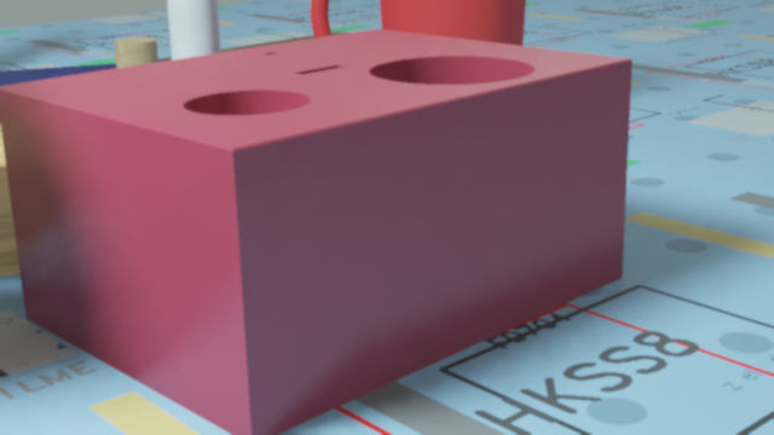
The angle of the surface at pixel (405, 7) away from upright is 3°.
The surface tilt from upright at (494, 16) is 3°.
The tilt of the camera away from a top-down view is 72°.
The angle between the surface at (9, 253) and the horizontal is 90°.
